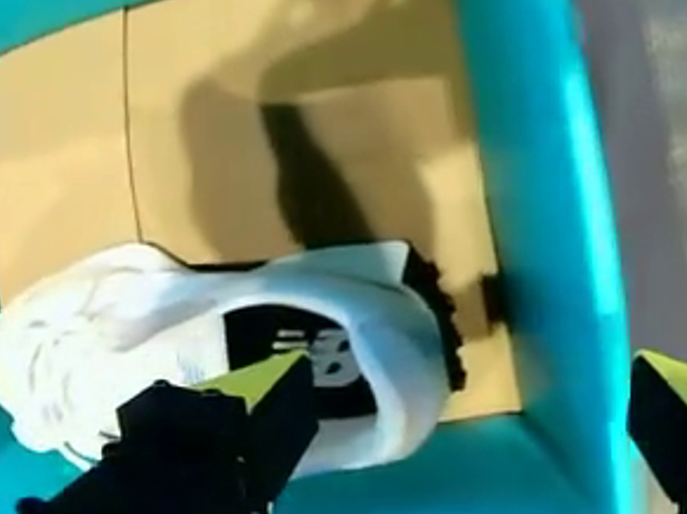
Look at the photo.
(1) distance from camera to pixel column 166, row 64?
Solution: The camera is separated from pixel column 166, row 64 by 27.9 cm.
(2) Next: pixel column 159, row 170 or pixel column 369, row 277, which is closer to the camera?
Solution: Of pixel column 159, row 170 and pixel column 369, row 277, nearest the camera position is pixel column 369, row 277.
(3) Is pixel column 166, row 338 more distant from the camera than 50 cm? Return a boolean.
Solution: false
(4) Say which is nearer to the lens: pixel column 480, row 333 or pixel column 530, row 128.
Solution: The nearer to the camera, of pixel column 480, row 333 and pixel column 530, row 128, is pixel column 530, row 128.
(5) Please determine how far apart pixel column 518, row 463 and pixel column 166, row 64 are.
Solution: Straight-line distance, pixel column 518, row 463 to pixel column 166, row 64: 29.5 cm.
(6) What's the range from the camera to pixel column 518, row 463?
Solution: In this image, the depth of pixel column 518, row 463 is roughly 22.2 cm.
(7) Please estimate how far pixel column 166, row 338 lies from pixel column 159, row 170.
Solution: The distance from pixel column 166, row 338 to pixel column 159, row 170 is 13.5 cm.
